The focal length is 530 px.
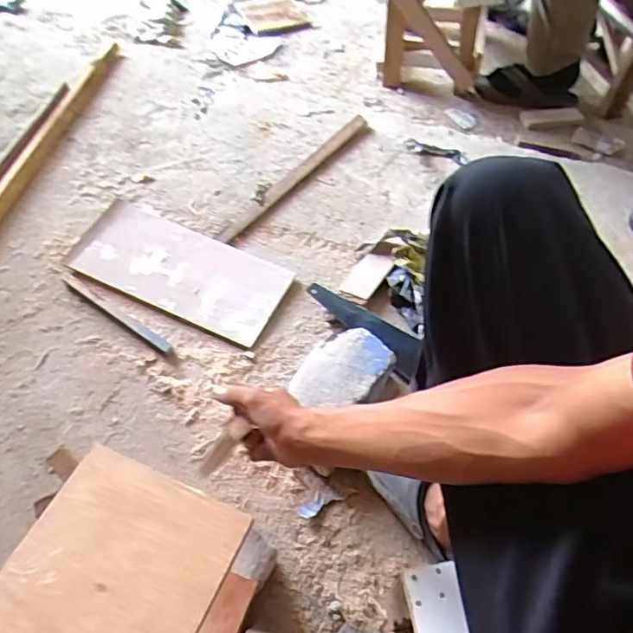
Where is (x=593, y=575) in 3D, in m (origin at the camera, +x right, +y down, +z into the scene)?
(0.193, 0.180, 0.371)

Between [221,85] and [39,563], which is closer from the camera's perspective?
[39,563]

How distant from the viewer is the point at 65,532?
1.366 ft

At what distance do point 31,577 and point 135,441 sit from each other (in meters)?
0.420

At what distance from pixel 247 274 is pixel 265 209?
0.166 meters

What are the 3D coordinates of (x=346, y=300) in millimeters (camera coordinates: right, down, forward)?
(53, -29, 931)

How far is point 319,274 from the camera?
1.000m

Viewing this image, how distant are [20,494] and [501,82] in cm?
150.1

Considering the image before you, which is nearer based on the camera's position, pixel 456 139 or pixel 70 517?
pixel 70 517

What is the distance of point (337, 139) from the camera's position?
1.182 meters

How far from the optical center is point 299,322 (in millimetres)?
937

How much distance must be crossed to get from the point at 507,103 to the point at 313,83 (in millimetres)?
510

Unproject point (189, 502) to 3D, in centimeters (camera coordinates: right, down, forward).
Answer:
(-10.2, 14.9, 42.7)

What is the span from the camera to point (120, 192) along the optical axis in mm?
1106

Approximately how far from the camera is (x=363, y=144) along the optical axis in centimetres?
121.4

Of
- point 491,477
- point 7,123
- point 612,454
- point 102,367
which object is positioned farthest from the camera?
point 7,123

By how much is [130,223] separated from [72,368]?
0.312 m

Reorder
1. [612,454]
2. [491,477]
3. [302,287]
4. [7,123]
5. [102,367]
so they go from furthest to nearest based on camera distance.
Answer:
[7,123], [302,287], [102,367], [491,477], [612,454]

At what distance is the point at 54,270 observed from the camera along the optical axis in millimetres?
981

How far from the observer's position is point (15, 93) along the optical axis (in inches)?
49.32

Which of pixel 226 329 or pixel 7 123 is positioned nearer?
pixel 226 329

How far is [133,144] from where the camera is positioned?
119.6cm

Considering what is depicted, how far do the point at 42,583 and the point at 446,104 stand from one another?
139.8 cm
